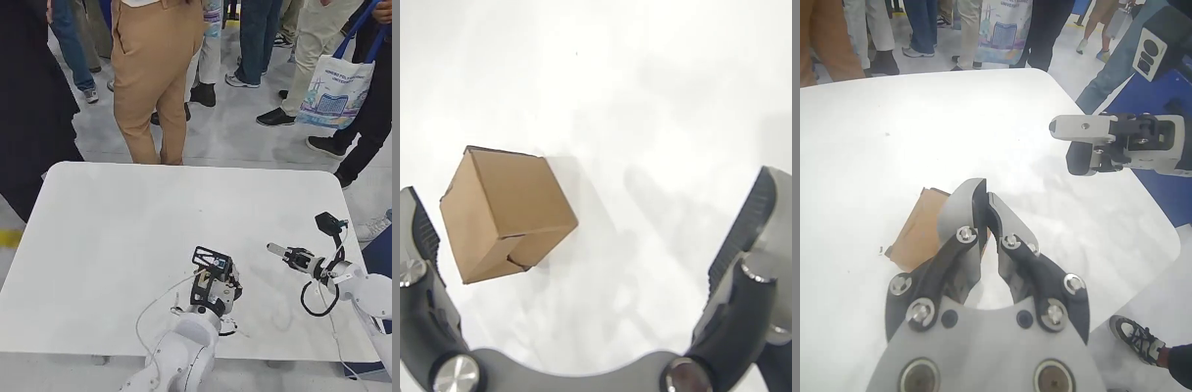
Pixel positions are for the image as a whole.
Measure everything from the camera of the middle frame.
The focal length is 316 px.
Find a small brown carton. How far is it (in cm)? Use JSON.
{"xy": [507, 221], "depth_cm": 23.3}
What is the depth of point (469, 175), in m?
0.252
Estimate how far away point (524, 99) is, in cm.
34.0
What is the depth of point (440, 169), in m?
0.475
